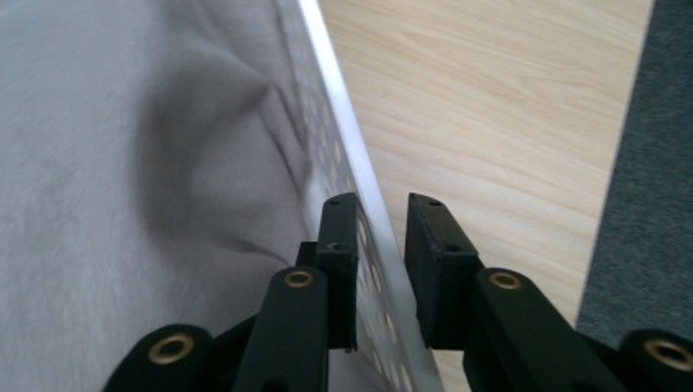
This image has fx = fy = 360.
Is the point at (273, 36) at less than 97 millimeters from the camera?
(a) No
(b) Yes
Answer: a
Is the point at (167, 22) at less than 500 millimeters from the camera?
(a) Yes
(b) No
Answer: a
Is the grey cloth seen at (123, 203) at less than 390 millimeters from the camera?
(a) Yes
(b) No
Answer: a
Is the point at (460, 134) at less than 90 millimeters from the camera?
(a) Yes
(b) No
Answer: b
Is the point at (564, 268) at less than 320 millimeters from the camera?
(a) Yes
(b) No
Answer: a
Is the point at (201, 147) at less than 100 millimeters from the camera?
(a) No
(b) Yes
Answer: a
